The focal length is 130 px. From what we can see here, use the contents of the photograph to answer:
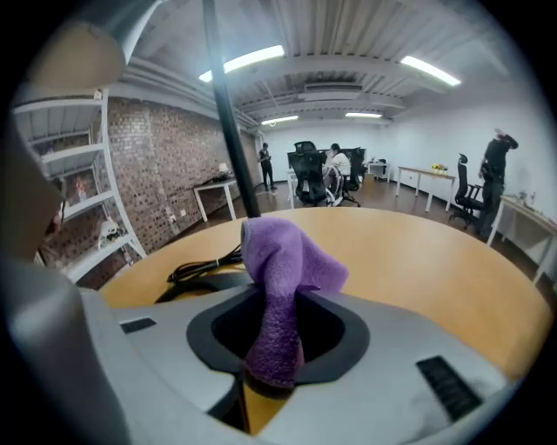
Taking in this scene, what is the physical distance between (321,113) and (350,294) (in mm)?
5658

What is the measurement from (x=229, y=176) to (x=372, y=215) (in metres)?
2.571

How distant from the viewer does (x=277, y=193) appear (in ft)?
12.709

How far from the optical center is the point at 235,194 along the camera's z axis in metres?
3.770

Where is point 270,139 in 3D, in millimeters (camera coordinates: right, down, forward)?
(-409, -3171, 4732)

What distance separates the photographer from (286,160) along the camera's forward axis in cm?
497.5

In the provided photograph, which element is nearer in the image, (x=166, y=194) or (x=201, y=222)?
(x=166, y=194)

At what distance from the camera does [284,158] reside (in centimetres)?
496.4

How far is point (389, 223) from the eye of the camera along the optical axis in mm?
287

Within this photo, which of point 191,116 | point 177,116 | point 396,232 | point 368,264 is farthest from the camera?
point 191,116

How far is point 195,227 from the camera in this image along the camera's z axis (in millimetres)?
2218

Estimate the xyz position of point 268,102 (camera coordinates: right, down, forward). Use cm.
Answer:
(-35.1, -338.9, 306.7)

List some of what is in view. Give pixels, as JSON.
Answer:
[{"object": "purple cloth", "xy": [280, 287]}, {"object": "black cable", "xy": [204, 265]}]

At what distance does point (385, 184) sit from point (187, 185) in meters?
5.388

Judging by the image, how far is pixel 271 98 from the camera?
9.188ft

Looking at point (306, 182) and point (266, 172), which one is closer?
point (306, 182)

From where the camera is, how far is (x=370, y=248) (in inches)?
8.80

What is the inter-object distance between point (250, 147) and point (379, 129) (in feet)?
16.907
